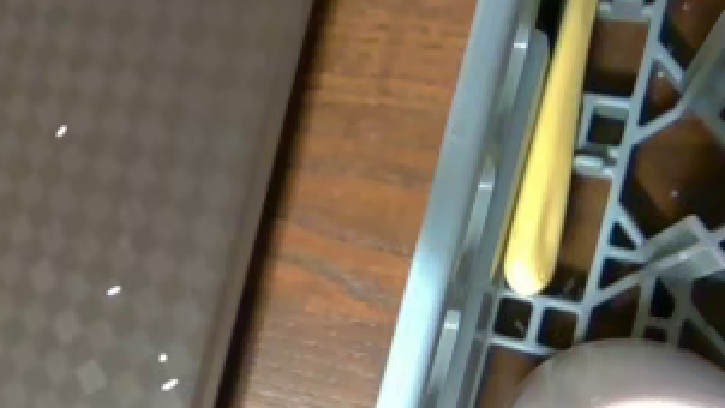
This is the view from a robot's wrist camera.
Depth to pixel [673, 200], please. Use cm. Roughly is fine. 27
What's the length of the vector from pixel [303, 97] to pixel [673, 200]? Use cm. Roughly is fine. 13
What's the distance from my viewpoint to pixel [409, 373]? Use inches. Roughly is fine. 7
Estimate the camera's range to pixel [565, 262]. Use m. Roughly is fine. 0.27
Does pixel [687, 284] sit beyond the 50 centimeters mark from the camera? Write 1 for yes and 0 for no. 0
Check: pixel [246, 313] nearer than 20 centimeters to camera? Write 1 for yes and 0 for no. 0
